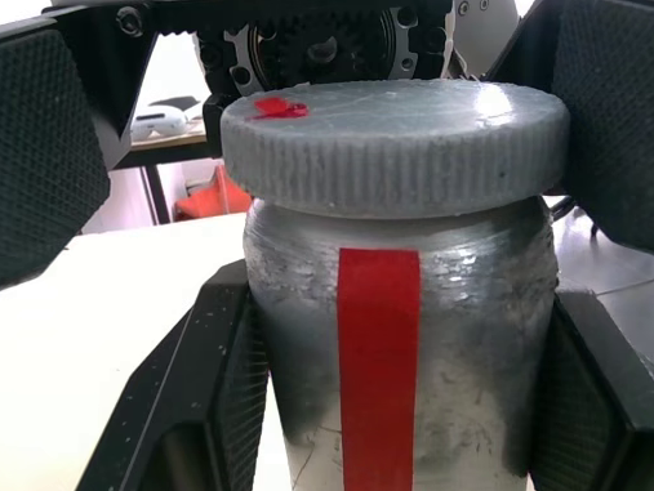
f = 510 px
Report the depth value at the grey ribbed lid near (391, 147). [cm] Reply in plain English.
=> From the lens, the grey ribbed lid near (391, 147) is about 5.6 cm away.
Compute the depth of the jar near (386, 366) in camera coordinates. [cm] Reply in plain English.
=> The jar near (386, 366) is at a depth of 6.4 cm.
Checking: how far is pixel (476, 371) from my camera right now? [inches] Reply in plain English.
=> The distance from the camera to pixel (476, 371) is 2.6 in.
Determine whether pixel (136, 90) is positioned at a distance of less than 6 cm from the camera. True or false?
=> false
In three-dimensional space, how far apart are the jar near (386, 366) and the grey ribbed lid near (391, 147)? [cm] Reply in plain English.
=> The distance separating the jar near (386, 366) and the grey ribbed lid near (391, 147) is roughly 2.7 cm.
